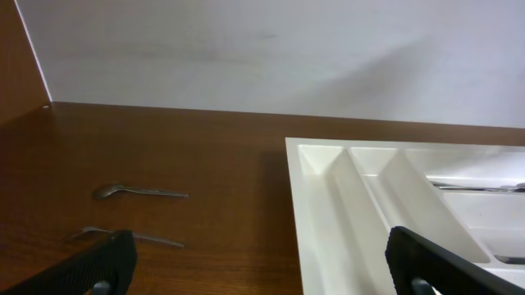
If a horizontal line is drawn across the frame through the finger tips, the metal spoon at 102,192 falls above it.
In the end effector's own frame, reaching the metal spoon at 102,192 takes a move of 22.3cm to the left, 14.4cm down and 23.1cm forward.
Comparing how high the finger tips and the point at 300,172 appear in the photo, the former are lower.
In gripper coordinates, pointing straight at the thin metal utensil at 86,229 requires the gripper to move down.
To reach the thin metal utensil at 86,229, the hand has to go left.
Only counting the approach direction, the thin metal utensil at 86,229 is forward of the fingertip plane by 16.4cm.
